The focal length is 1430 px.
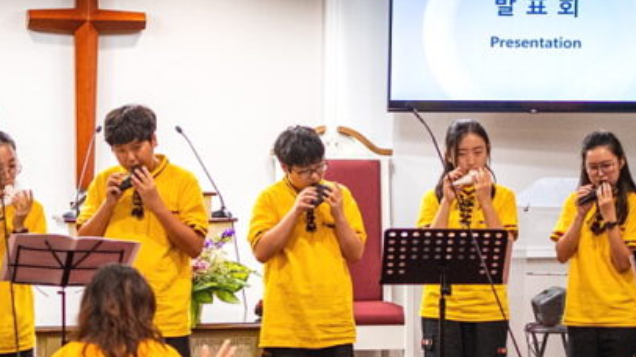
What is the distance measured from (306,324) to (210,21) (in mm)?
3242

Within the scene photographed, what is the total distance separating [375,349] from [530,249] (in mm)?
1218

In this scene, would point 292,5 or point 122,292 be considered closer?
point 122,292

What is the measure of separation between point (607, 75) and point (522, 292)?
1.90 meters

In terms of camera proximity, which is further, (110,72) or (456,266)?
(110,72)

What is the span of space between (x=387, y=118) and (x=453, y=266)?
10.6 ft

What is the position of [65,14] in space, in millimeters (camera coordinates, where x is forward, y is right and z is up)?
(7897, -1409, 913)

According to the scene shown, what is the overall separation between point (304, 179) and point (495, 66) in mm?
3003

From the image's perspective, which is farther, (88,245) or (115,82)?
(115,82)

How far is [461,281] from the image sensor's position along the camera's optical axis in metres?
5.27

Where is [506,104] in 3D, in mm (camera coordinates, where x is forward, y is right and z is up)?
(8147, 1064, 420)

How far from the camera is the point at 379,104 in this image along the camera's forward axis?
27.6 ft

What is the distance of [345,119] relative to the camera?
836cm

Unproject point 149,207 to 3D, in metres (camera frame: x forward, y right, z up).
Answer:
(5.24, -0.62, -0.11)

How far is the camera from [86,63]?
25.9 ft

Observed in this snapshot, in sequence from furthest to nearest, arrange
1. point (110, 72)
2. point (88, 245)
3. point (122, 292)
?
point (110, 72) → point (88, 245) → point (122, 292)

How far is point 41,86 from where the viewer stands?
7.98 meters

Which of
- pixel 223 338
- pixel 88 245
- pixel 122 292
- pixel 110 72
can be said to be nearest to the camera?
pixel 122 292

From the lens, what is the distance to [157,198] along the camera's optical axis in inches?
206

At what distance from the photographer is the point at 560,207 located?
25.0 ft

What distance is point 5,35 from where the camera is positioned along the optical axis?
7936mm

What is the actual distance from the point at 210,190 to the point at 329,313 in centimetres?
292

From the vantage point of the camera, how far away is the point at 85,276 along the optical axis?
496 cm
